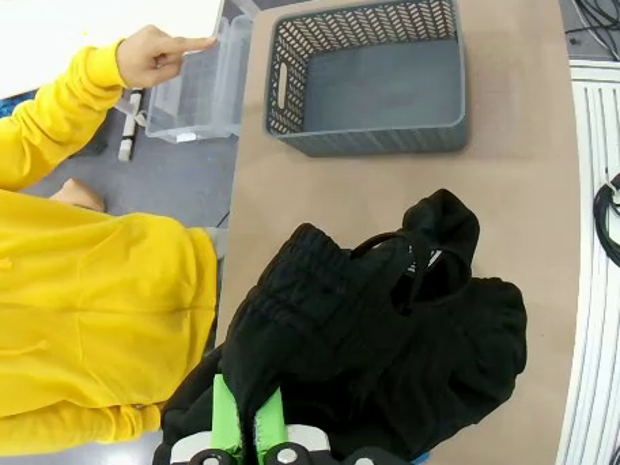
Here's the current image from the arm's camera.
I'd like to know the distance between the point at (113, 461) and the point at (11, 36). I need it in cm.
186 centimeters
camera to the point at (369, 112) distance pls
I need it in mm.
815 millimeters
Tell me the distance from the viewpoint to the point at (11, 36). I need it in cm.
141 centimeters
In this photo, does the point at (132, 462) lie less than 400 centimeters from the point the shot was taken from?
yes
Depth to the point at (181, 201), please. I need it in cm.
208 centimeters
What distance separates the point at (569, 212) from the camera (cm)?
67 centimeters
